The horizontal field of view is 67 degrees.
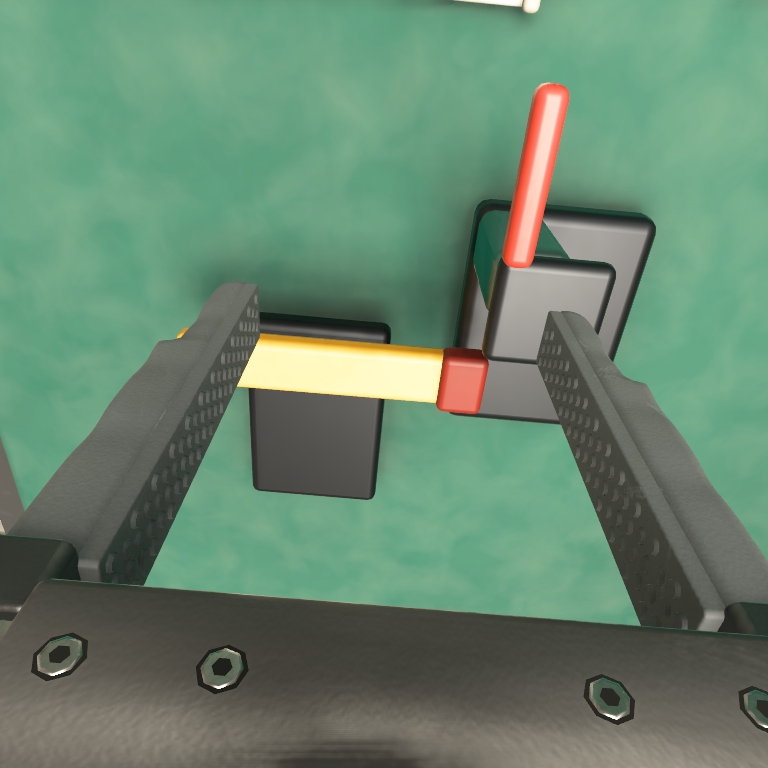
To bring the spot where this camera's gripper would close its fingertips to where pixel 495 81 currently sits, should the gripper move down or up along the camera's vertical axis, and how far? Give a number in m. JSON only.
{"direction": "up", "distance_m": 0.140}

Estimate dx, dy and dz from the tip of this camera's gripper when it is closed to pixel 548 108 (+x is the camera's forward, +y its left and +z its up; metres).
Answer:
(0.014, -0.046, 0.068)

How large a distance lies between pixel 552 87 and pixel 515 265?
57mm

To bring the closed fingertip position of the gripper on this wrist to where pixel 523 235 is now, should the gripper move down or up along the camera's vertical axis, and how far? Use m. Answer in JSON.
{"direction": "up", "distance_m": 0.034}

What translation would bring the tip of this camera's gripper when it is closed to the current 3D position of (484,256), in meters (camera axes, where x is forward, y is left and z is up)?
(0.115, -0.044, 0.044)

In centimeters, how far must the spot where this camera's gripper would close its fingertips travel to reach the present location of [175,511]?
8.6

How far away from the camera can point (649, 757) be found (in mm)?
51

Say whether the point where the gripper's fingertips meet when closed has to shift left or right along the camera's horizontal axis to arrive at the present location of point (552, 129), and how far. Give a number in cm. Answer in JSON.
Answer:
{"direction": "right", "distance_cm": 4.8}

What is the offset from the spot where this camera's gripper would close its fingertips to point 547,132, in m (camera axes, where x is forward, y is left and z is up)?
(0.018, -0.047, 0.063)

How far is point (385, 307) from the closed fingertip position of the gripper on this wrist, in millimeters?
206

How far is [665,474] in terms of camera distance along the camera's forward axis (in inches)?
4.03

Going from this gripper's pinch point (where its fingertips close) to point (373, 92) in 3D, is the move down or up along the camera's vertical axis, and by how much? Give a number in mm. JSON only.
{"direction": "up", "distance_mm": 136}

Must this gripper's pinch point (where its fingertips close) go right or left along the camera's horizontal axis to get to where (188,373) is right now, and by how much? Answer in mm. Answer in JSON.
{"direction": "left", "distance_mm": 45}

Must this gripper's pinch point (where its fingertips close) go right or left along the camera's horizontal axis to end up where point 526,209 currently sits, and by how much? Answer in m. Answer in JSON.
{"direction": "right", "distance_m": 0.043}

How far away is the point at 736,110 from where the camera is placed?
30.6 cm

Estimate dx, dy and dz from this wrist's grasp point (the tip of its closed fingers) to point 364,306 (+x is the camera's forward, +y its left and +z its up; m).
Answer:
(0.204, 0.017, 0.032)

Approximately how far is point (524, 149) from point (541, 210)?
21 millimetres

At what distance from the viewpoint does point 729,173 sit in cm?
32.3

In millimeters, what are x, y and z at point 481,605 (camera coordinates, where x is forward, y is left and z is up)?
(519, -87, -197)
